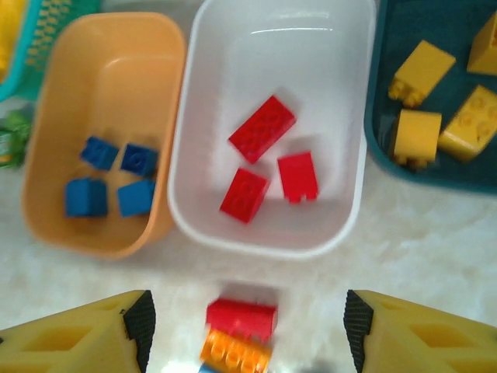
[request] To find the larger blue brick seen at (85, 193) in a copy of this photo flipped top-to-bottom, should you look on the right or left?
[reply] left
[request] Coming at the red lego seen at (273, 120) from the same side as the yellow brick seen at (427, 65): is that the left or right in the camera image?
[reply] right
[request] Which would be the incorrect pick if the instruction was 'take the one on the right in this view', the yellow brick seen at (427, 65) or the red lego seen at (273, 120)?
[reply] the red lego
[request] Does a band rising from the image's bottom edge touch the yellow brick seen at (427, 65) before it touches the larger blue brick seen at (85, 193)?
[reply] no
